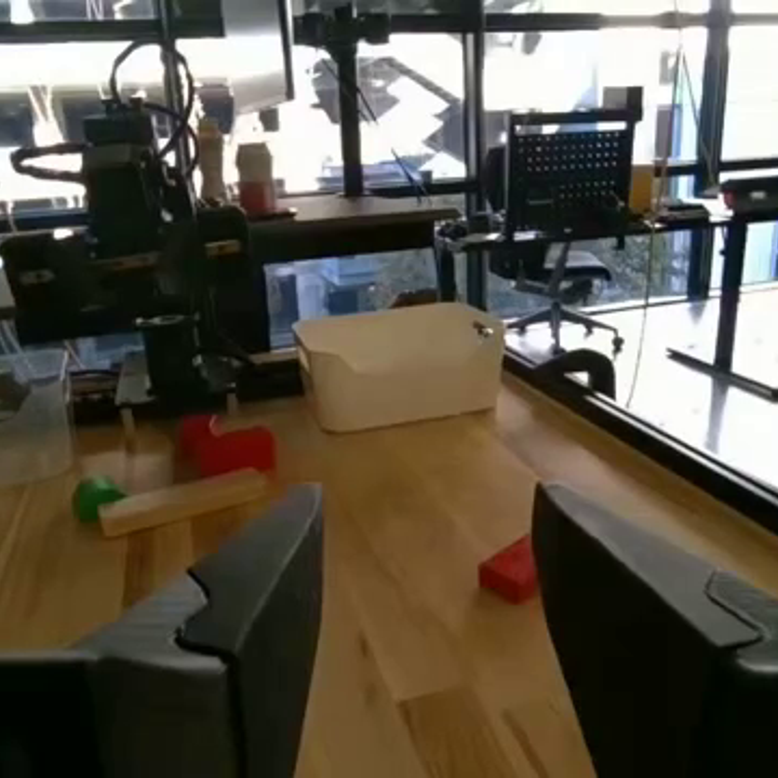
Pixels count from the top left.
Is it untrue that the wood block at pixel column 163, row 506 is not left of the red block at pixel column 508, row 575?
Yes.
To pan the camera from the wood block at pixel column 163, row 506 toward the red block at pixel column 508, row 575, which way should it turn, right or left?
Right.
